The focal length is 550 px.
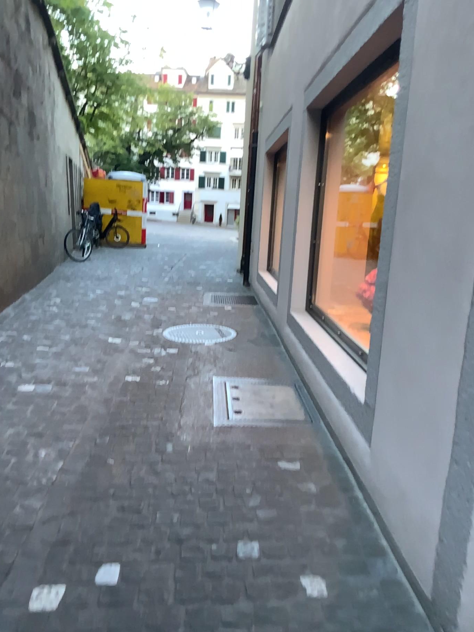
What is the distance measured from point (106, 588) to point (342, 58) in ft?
9.53

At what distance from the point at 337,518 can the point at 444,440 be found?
0.79m

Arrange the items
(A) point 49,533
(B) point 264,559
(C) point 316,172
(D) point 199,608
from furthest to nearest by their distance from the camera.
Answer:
(C) point 316,172 > (A) point 49,533 > (B) point 264,559 > (D) point 199,608

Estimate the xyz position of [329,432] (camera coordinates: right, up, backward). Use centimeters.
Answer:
(52, -65, -311)

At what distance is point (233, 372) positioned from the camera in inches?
163

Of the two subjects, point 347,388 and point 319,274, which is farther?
point 319,274

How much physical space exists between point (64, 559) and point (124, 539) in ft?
0.75

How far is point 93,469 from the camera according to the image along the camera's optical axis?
2.63 meters

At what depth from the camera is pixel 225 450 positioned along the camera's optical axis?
283 cm

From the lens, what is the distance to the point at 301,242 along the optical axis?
4.92 metres

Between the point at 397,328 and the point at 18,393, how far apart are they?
249 cm

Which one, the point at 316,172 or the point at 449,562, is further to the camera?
the point at 316,172

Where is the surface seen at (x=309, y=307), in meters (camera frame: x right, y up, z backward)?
(0.64, 0.07, -4.88)

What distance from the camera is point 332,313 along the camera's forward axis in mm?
4257

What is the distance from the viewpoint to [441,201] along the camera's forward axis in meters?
1.74

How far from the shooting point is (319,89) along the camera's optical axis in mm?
3784

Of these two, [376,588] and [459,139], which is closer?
[459,139]

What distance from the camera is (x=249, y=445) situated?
9.50ft

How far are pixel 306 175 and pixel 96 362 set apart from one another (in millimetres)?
2389

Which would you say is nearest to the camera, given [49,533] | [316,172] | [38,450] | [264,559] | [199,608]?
[199,608]

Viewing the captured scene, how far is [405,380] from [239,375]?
220 cm

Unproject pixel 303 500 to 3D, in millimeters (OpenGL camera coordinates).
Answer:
(286, -787, -2379)

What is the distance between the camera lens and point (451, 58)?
1.67 m
